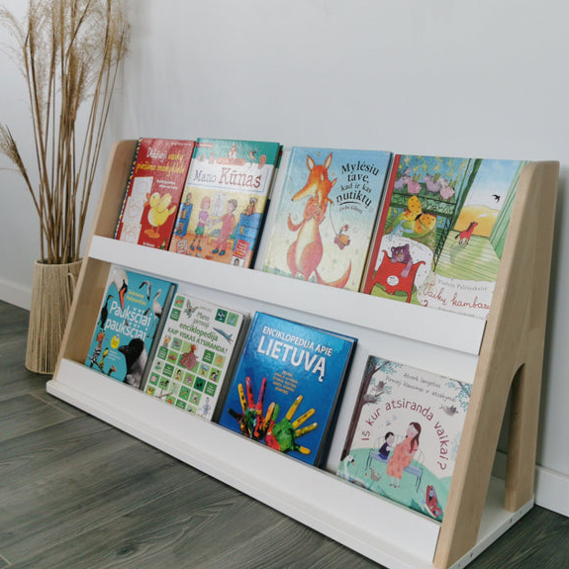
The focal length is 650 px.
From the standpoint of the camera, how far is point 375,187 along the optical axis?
1.41m

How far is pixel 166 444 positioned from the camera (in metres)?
1.57

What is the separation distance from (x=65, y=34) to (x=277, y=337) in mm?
1338

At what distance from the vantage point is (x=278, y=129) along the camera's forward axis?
5.87 ft

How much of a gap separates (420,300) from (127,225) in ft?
3.08

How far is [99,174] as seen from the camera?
2.34 meters

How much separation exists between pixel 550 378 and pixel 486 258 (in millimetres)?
356

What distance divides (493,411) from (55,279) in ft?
4.69

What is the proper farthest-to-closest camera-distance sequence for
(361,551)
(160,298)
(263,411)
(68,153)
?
1. (68,153)
2. (160,298)
3. (263,411)
4. (361,551)

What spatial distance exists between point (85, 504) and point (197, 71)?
1.26 m

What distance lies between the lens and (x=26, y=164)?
2687 mm

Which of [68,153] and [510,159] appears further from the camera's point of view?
[68,153]

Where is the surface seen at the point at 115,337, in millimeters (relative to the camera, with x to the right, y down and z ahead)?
(-465, 146, 1815)

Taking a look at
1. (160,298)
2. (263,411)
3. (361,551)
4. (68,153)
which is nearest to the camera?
(361,551)

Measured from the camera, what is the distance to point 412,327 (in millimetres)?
1267

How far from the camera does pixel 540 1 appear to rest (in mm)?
1305

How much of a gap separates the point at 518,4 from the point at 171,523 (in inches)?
49.9

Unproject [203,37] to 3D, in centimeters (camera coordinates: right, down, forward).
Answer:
(-24, -74, 193)

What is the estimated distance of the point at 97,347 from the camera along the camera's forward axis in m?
1.85

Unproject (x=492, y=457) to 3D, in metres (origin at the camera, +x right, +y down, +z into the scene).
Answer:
(0.39, 0.32, 1.23)

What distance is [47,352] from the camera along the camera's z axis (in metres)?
2.05

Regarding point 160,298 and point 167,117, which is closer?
point 160,298

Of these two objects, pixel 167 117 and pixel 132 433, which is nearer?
pixel 132 433
